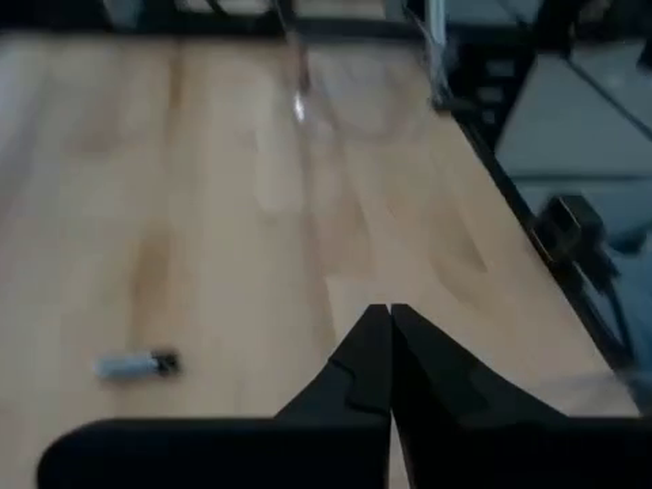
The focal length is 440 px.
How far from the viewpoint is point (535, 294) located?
355 millimetres

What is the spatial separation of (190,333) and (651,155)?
253.0 centimetres

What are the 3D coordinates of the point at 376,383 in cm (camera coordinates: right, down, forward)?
(0.8, 2.1, 6.5)

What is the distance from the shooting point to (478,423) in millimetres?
53

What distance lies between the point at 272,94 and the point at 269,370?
0.37 meters

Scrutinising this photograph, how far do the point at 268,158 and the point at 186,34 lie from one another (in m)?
0.30

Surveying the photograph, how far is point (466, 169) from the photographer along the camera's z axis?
472 millimetres

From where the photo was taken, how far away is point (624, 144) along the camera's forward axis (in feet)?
7.08

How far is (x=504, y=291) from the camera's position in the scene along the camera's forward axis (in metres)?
0.35

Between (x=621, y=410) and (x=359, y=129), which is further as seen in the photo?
(x=359, y=129)

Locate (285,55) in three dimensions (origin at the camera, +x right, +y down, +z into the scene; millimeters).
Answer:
(-56, -267, 624)

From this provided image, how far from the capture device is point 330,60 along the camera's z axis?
62.7cm

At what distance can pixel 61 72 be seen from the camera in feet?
1.76

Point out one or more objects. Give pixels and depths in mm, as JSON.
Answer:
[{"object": "battery", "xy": [136, 366], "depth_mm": 274}]

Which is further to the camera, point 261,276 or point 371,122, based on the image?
point 371,122

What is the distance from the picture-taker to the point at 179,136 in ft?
1.53

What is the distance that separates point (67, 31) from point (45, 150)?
27.3 cm

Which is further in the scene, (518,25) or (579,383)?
(518,25)
